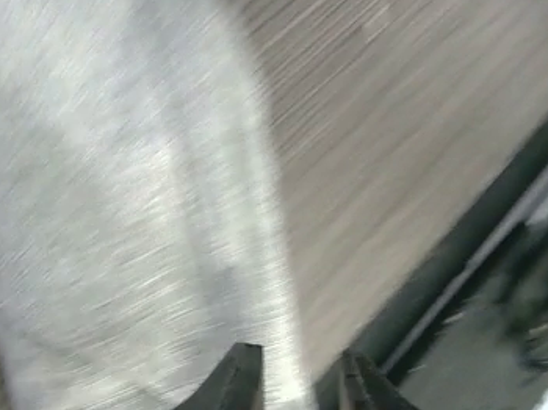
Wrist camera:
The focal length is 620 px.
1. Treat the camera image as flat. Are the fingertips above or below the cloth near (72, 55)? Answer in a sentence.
The fingertips appear below the cloth near (72, 55) in the camera image.
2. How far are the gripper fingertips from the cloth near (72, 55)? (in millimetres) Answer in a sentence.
The distance from the fingertips to the cloth near (72, 55) is 102 millimetres.
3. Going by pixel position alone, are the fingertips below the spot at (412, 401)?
No.
